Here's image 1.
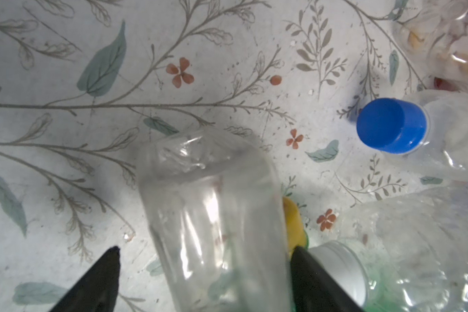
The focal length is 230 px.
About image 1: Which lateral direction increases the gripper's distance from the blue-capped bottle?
left
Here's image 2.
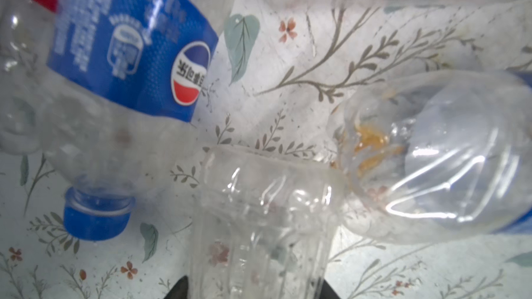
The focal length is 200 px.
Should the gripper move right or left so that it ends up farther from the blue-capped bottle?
right
